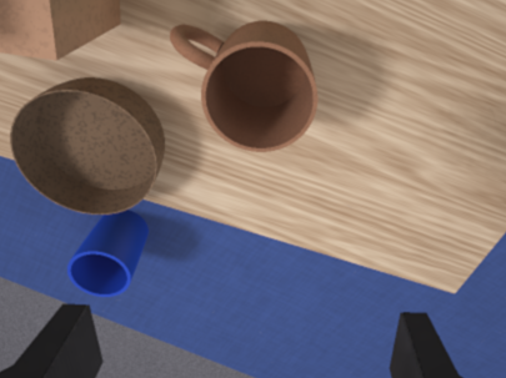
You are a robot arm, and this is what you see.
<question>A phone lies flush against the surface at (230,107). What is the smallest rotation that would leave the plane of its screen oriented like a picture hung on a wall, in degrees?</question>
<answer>1</answer>
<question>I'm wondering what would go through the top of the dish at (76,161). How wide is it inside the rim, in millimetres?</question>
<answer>108</answer>
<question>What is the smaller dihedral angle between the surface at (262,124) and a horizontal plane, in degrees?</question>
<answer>89</answer>
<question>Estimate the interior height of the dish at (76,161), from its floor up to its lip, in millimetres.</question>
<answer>34</answer>
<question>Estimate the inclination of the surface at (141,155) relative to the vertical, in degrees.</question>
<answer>90</answer>
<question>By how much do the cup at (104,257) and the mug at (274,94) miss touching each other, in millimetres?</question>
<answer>153</answer>
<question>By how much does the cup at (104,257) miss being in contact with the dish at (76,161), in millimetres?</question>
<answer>20</answer>
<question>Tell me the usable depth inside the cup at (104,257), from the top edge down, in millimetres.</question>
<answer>60</answer>
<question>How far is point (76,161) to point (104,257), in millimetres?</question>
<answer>98</answer>
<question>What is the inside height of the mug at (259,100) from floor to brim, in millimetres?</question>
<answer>73</answer>
